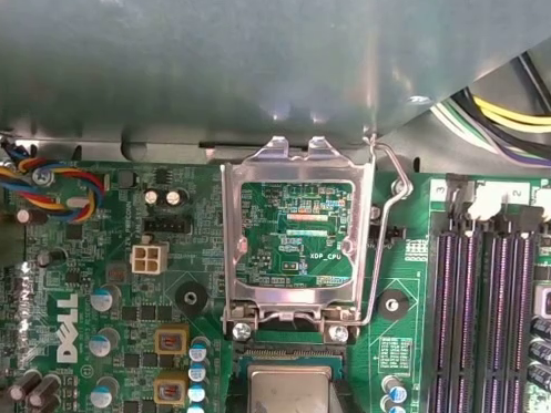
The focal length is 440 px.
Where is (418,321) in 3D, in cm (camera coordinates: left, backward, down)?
(-5.4, -16.4, 4.3)

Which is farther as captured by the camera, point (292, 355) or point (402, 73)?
point (292, 355)

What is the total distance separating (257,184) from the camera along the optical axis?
0.162 metres

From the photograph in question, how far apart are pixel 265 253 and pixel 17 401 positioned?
110mm

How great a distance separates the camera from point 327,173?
139mm

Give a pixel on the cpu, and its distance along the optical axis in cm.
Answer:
[289, 403], 15.4 cm

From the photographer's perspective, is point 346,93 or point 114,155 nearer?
point 346,93

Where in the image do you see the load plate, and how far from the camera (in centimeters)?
(233, 236), 15.3 centimeters

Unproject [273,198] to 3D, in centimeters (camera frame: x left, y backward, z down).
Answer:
(0.1, -16.3, -0.3)

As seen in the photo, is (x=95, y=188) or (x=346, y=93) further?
(x=95, y=188)

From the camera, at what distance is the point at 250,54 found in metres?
0.071

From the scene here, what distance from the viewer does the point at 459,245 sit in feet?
0.522

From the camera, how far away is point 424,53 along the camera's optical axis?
6.8cm

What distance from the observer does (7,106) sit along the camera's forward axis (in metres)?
0.113

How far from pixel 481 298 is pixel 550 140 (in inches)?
2.62

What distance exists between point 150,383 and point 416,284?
10.7 centimetres

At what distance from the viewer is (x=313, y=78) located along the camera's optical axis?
0.270 ft

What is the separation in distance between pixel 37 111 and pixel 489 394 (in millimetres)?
177

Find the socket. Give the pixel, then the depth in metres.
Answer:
(287, 353), 0.157 metres

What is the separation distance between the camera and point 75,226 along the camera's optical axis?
0.523 ft
